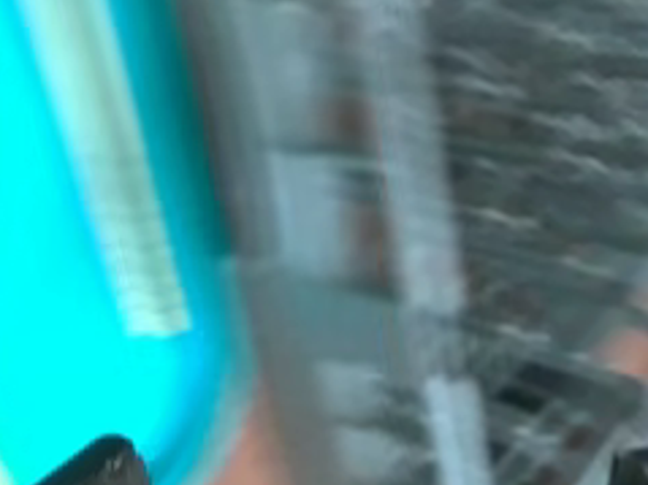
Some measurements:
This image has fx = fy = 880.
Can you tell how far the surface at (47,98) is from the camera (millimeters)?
about 278 millimeters
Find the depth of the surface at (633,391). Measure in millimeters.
about 452 millimeters
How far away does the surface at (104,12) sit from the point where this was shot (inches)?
about 11.0 inches
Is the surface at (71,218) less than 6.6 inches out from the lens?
no
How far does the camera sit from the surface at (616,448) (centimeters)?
about 42.4 centimeters
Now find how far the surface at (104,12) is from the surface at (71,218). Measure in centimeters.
about 6.8 centimeters
